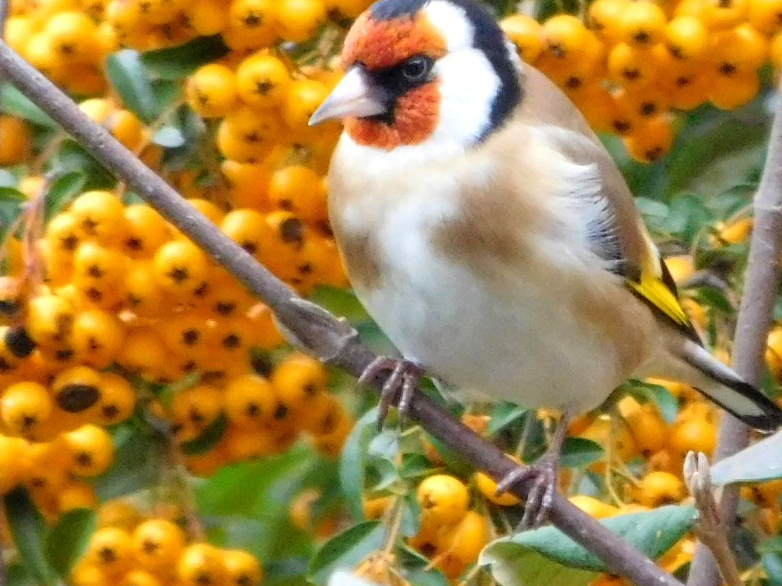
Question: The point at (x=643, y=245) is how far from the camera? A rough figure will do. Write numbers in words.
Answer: forty-one centimetres

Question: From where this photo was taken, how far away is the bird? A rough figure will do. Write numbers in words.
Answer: thirty-eight centimetres

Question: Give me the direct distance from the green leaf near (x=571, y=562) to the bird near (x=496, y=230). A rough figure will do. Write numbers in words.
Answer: eight centimetres

